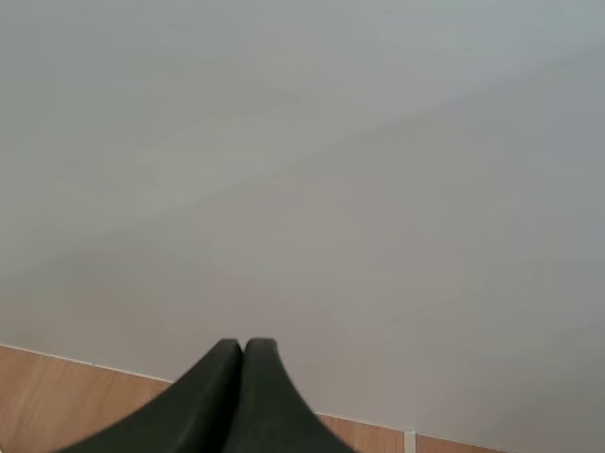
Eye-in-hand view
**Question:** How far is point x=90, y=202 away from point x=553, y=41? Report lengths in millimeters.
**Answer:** Approximately 337 mm.

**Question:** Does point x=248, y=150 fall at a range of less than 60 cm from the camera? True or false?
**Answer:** True.

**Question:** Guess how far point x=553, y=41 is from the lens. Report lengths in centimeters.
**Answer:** Approximately 27.1 cm.

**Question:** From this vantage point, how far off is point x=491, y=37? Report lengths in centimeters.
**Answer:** Approximately 27.4 cm.

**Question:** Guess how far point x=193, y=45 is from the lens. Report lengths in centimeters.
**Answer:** Approximately 29.5 cm.

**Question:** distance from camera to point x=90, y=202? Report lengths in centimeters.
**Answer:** Approximately 38.6 cm.

